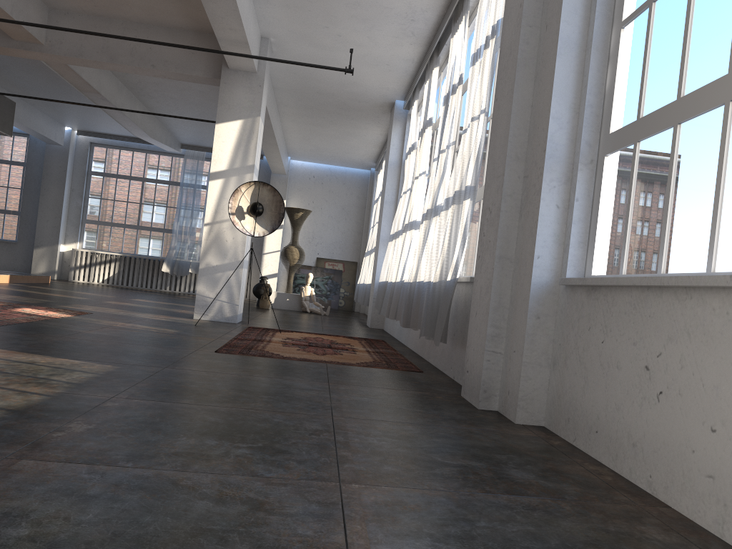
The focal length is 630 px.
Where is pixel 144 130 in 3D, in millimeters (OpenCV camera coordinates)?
(-5308, -3365, 13491)

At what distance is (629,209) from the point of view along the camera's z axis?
316 cm

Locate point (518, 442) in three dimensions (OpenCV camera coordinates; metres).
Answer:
(0.63, 0.77, 3.16)

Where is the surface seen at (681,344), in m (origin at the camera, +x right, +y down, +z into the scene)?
(1.10, 0.21, 2.40)

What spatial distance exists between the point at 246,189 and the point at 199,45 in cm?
230

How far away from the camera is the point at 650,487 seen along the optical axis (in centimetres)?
251

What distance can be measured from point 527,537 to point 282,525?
2.37 feet

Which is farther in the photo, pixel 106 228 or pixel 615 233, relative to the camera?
pixel 106 228

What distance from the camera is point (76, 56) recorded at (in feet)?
28.3

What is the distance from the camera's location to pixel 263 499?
6.42ft

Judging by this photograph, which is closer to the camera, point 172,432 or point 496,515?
point 496,515

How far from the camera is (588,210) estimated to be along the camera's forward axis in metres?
3.61

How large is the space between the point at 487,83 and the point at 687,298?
3.31 meters

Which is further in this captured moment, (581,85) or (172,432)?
(581,85)

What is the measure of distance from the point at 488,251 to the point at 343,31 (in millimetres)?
5240

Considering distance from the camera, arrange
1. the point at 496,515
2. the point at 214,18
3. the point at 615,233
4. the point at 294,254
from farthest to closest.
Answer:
1. the point at 294,254
2. the point at 214,18
3. the point at 615,233
4. the point at 496,515

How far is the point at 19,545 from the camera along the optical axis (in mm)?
1469

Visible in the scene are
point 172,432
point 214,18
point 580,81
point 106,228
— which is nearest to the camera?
point 172,432

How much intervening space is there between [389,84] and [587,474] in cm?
854

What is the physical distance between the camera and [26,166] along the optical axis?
1678cm

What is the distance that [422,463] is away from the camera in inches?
101

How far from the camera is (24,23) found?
24.5 feet

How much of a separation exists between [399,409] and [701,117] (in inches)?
85.1
